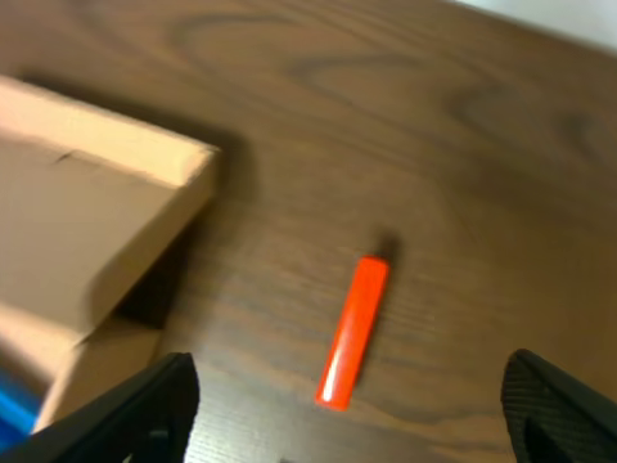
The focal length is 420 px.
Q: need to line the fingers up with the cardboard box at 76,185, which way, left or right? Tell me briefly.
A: The cardboard box at 76,185 is positioned to the gripper's left.
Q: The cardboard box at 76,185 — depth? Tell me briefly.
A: The depth of the cardboard box at 76,185 is 284 mm.
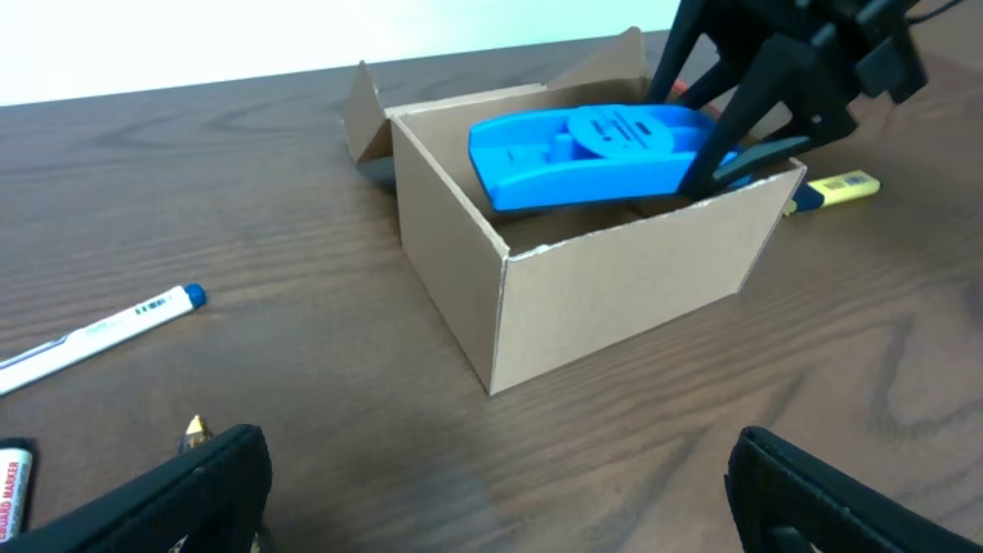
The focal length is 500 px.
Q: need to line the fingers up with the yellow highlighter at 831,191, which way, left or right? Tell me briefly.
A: The yellow highlighter at 831,191 is positioned to the gripper's right.
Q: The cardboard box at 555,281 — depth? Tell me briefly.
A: The depth of the cardboard box at 555,281 is 232 mm.
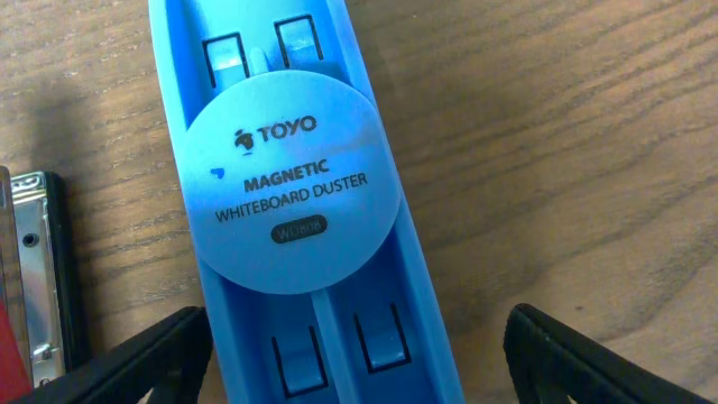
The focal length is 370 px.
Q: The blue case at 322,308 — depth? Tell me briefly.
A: The depth of the blue case at 322,308 is 84 mm.
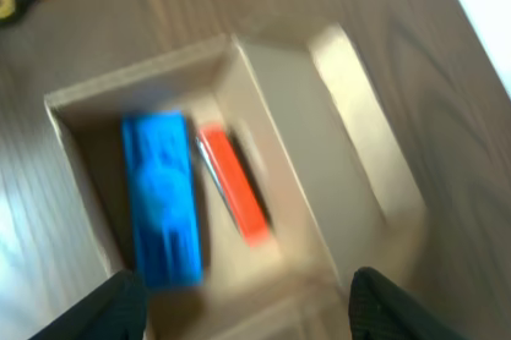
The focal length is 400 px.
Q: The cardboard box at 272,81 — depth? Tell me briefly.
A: The depth of the cardboard box at 272,81 is 306 mm.
